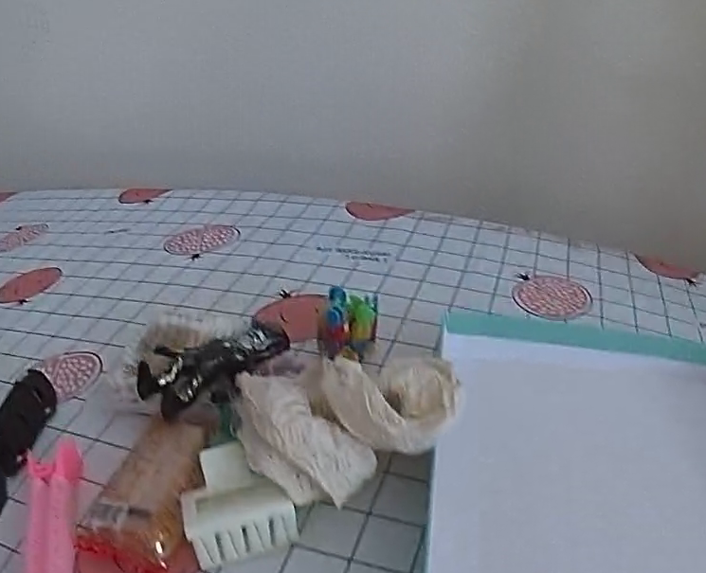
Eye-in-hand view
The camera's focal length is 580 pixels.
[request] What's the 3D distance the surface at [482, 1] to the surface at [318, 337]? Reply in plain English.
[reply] The Euclidean distance from the surface at [482, 1] to the surface at [318, 337] measures 39.0 cm.
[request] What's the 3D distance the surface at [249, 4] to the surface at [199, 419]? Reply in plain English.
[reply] The Euclidean distance from the surface at [249, 4] to the surface at [199, 419] measures 50.5 cm.
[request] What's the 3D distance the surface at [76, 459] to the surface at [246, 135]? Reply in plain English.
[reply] The Euclidean distance from the surface at [76, 459] to the surface at [246, 135] measures 48.7 cm.
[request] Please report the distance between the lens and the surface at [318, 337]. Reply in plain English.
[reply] Relative to the camera, the surface at [318, 337] sits at a depth of 37.9 cm.
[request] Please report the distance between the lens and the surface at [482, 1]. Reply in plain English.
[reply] From the viewpoint of this photo, the surface at [482, 1] is 53.1 cm away.
